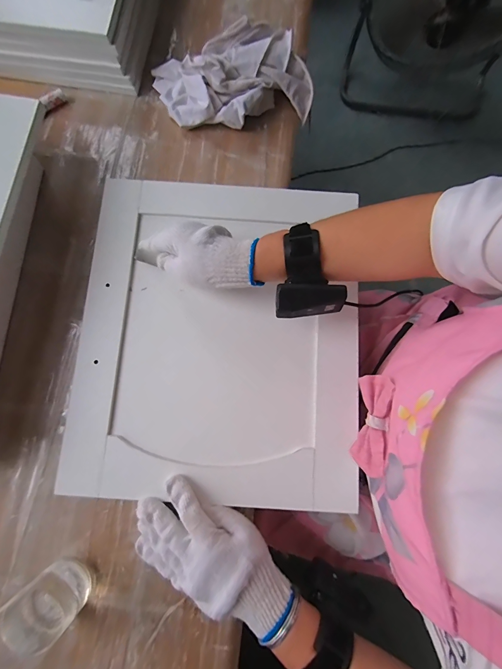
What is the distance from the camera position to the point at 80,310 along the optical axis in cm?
40.0

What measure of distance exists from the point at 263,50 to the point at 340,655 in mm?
684

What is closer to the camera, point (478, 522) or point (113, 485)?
point (478, 522)

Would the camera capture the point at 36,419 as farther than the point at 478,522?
Yes

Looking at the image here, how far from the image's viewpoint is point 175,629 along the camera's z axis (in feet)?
1.108

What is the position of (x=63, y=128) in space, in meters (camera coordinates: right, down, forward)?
(-0.265, -0.292, 0.450)

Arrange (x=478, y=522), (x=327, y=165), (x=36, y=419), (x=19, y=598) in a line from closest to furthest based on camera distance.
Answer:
(x=478, y=522) < (x=19, y=598) < (x=36, y=419) < (x=327, y=165)

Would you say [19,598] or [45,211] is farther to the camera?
[45,211]

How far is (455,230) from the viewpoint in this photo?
257 millimetres

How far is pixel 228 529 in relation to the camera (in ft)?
1.081

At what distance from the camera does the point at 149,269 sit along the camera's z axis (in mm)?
400

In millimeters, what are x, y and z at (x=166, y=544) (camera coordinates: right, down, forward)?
(-86, 214, 323)

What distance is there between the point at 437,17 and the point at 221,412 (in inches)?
58.29

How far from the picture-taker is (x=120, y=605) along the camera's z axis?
342 mm

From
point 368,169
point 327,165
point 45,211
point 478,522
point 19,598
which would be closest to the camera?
point 478,522

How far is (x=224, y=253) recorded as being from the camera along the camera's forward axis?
12.88 inches

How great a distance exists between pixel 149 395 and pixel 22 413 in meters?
0.153

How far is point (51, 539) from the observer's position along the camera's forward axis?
354 millimetres

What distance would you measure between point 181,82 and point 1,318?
0.389 m

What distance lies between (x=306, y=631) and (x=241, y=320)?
1.039 ft

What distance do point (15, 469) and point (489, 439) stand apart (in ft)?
1.520

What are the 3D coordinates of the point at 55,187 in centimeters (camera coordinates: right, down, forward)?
(-26.2, -19.7, 42.5)

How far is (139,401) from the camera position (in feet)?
1.224
